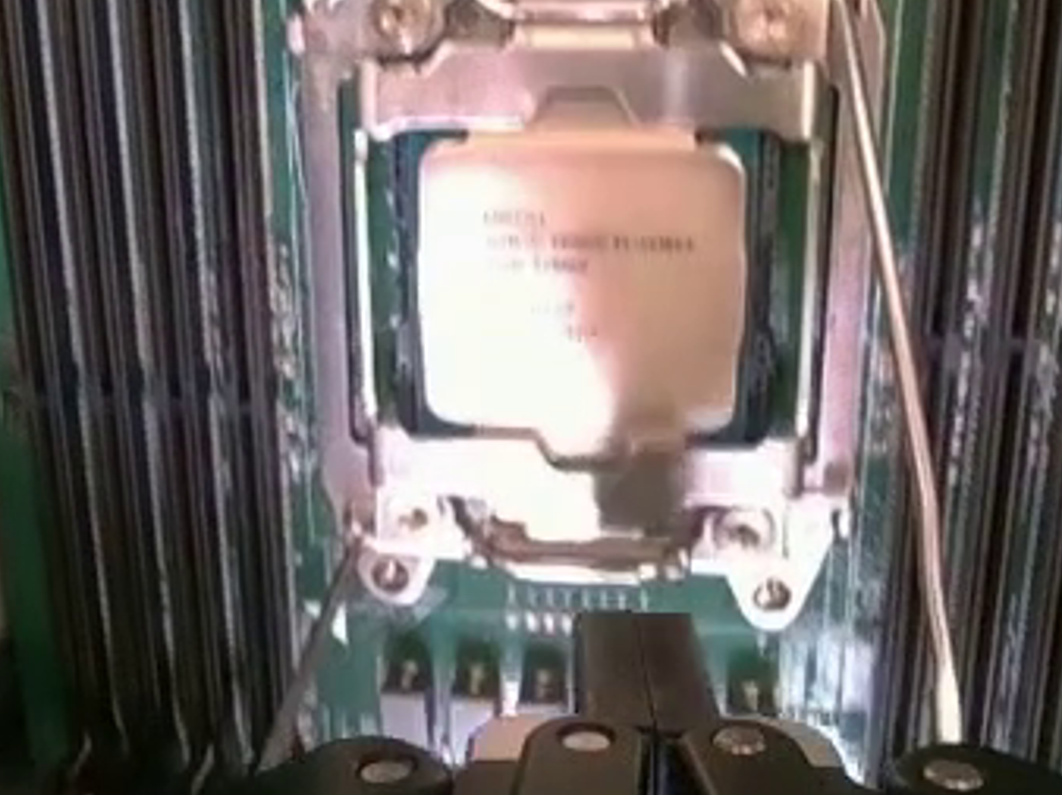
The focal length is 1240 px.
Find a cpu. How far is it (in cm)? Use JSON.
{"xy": [579, 290], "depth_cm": 16.2}
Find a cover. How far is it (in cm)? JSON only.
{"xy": [563, 17], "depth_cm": 15.5}
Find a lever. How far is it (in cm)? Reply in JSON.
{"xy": [909, 419], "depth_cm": 16.6}
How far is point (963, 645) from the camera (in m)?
0.174
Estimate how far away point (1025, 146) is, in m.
0.154
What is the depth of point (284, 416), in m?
0.180
